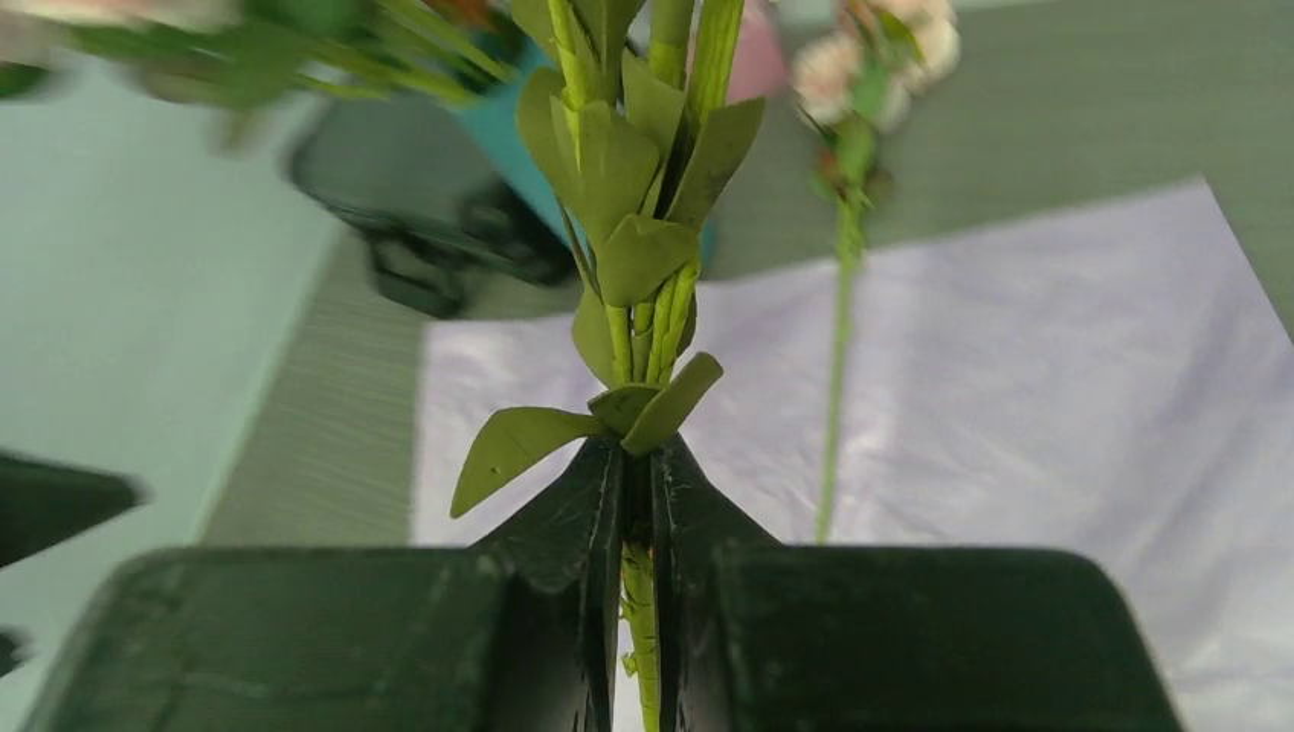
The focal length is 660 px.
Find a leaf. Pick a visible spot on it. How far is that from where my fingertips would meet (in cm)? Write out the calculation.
Where the fingertips would meet: at (637, 443), depth ~ 14.9 cm
Leaf: at (524, 433), depth ~ 12.3 cm
Ahead = object depth - fingertip depth = 12.3 - 14.9 = -2.6 cm
Right of the fingertips ~ -2.1 cm
Down from the fingertips ~ -0.5 cm
Total distance = sqrt(ahead**2 + right**2 + down**2) = sqrt((-2.6)**2 + (-2.1)**2 + (-0.5)**2) = 3.4 cm
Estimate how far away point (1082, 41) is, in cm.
44.8
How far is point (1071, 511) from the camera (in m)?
0.340
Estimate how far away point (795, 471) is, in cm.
41.6
